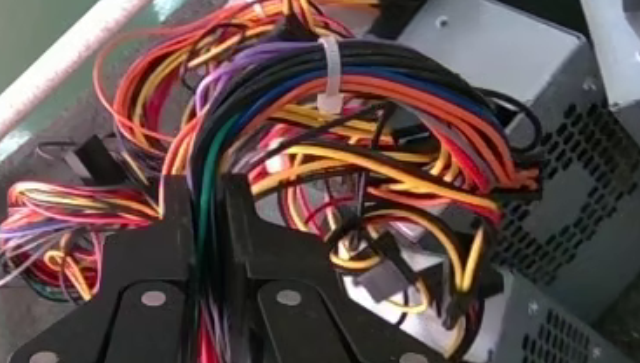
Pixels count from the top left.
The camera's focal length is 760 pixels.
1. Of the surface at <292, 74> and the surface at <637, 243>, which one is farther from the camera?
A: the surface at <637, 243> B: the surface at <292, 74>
A
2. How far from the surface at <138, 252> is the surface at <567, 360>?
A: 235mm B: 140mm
A
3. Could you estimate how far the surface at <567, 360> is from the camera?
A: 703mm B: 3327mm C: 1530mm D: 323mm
D
